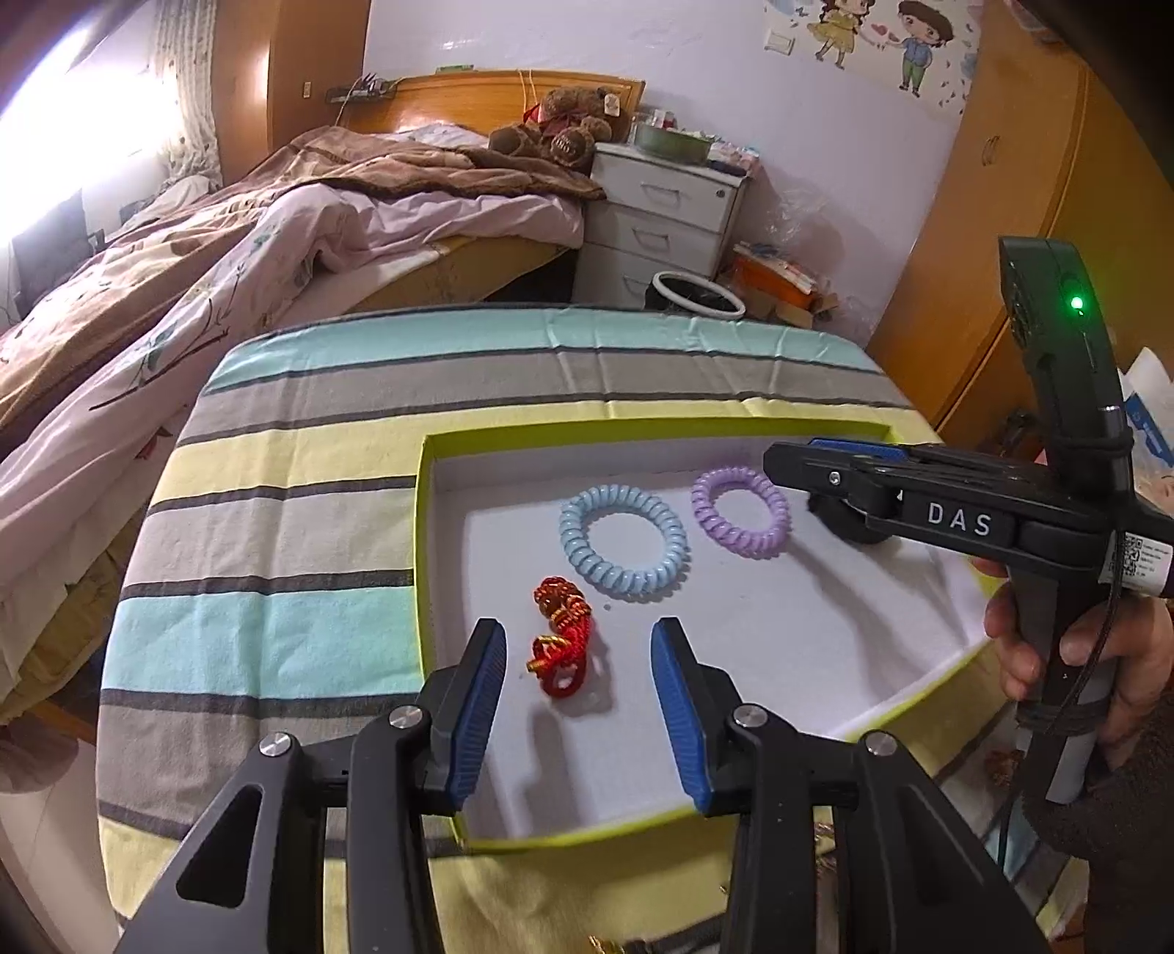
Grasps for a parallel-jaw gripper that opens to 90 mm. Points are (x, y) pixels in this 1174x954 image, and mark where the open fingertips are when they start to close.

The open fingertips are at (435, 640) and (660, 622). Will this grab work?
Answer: No

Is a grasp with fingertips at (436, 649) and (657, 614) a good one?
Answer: No

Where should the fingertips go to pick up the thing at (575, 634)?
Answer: [[501, 632], [615, 641]]

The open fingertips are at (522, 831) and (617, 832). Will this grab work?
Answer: No

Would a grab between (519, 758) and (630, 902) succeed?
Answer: Yes

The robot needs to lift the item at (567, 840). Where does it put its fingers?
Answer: [[566, 790], [575, 875]]

